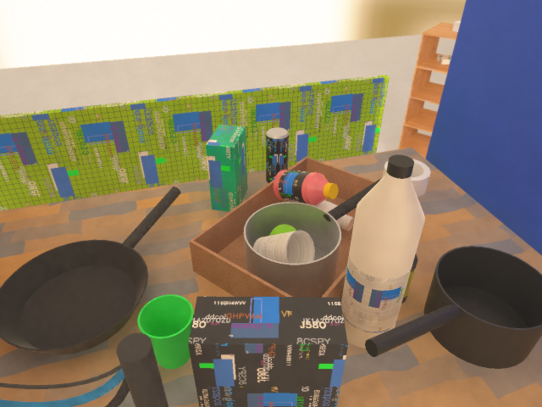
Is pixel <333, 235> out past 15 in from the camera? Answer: Yes
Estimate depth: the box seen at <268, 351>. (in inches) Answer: 16.1 in
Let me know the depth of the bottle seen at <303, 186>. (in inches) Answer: 31.7 in
